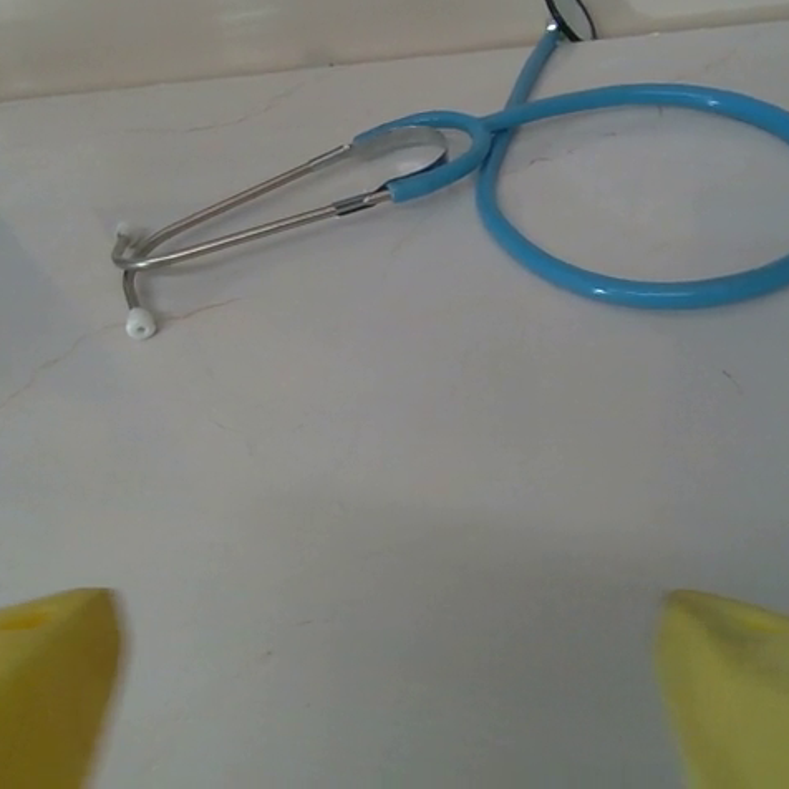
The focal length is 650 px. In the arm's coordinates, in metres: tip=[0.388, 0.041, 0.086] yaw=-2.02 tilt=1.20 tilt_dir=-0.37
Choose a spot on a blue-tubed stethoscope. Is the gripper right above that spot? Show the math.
Blue-tubed stethoscope: pixel (665, 295)
Where the gripper would land: (453, 750)
Error right in the picture ≈ 0.081 m
Error up in the picture ≈ 0.131 m
Picture right, in the arm's axes = (cos(yaw), sin(yaw)) = (cos(-2.02), sin(-2.02)) = (-0.434, -0.901)
Picture up, in the arm's axes = (-sin(yaw), cos(yaw)) = (0.901, -0.434)
Move = error right × picture right + error up × picture up = 0.081 × (-0.434, -0.901) + 0.131 × (0.901, -0.434) = (0.083, -0.130) m
Goal = tip + move = (0.388, 0.041) + (0.083, -0.130) = (0.471, -0.089) m
Distance to move = √(0.083² + (-0.130)²) = 0.154 m
Lined up (within 0.02 m)? 0.154 ≥ 0.02, so no
